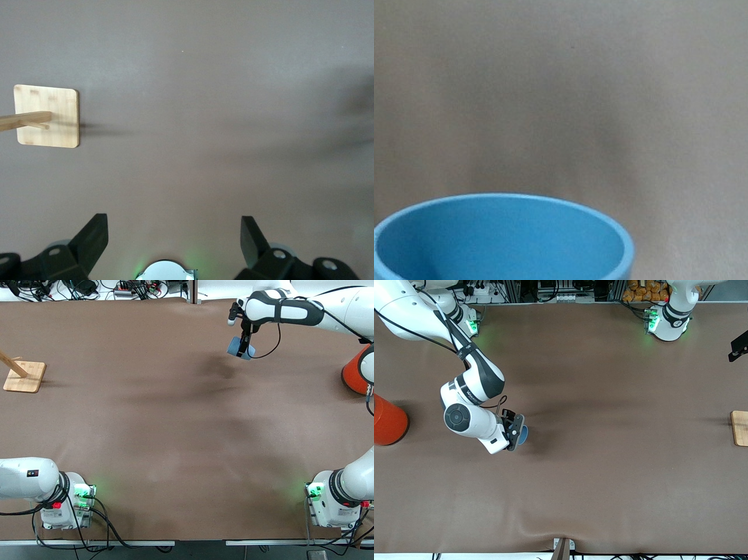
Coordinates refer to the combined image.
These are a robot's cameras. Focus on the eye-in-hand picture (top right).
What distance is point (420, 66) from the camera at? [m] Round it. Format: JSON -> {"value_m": 0.30}
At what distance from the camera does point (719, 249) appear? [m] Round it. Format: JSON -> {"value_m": 0.25}
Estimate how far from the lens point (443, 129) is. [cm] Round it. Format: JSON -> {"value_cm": 29}
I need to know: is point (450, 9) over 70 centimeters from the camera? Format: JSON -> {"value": false}
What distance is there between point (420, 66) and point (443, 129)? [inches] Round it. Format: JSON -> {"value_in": 2}
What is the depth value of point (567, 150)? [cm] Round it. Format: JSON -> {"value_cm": 27}
